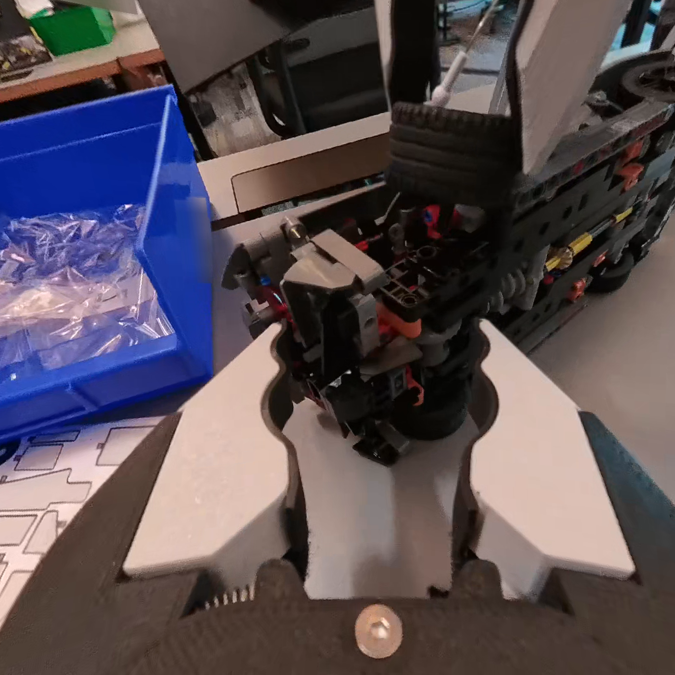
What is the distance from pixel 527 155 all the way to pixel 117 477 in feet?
0.390

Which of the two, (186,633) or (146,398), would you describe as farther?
(146,398)

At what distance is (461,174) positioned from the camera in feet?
0.342

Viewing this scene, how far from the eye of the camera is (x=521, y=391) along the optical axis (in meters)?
0.091

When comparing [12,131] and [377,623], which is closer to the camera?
[377,623]

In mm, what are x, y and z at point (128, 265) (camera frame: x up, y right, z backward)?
(62, -182, -380)

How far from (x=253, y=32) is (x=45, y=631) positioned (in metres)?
0.261

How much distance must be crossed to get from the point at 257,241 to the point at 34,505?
0.206m

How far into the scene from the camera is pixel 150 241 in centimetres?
20.6

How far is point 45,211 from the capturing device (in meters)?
0.431

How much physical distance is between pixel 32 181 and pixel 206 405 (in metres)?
0.434

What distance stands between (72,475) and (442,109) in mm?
265

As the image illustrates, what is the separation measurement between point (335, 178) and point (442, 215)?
11.96 inches

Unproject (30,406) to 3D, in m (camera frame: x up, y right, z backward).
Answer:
(-0.038, -0.160, -0.226)

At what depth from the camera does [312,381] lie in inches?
6.17

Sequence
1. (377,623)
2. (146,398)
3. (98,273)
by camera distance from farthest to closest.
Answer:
(98,273) > (146,398) > (377,623)

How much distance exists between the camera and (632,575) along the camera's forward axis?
51 mm

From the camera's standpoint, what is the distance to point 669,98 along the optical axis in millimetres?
164

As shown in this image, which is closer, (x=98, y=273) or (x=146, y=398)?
(x=146, y=398)

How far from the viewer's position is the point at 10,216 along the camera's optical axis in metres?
0.424

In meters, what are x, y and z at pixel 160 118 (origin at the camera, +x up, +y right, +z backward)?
(0.202, -0.160, -0.400)

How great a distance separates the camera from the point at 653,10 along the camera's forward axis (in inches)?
19.63

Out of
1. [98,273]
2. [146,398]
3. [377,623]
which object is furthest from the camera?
[98,273]
